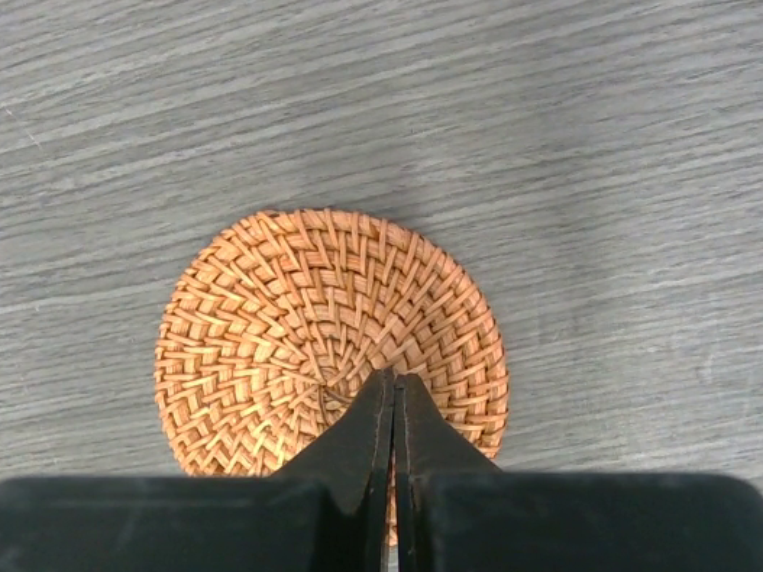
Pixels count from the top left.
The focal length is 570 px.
- From the jaws, how far left or right is the woven rattan coaster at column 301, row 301?
- 25mm left.
- How far does the woven rattan coaster lie from the point of view of this shot?
- Around 152mm.
